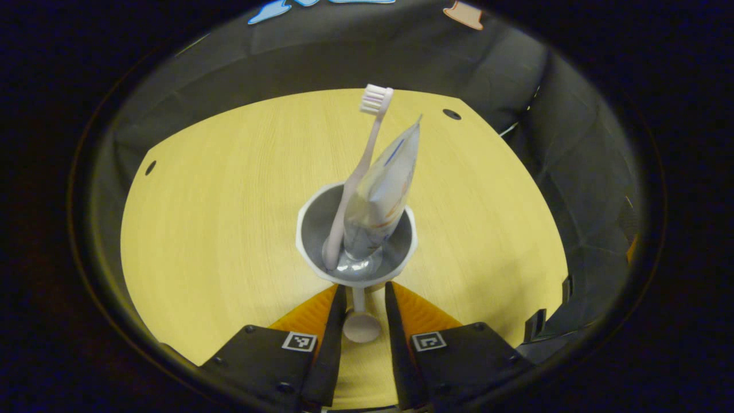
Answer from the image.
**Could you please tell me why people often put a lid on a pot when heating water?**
A lid keeps the heat in, so the water boils faster.

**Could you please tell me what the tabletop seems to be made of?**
The tabletop seems to be made of light-coloured wood or a wood-look laminate.

**What's the camera's distance to the table near (229, 229)?**
About 8.4 inches

**Find the distance between pixel (494, 189) and the camera.**
About 12.2 inches

**pixel (452, 286) further from lens than pixel (274, 149)
Write 1 for yes and 0 for no.**
0

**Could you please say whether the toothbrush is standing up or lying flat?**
The toothbrush is standing up at a slight lean, with its bristles at the top.

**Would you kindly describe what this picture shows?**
A wide-angle view shows a gripper with two jaws near a cup on a pale wooden table, with a toothbrush and a soft, pale packet or tube standing in the cup.

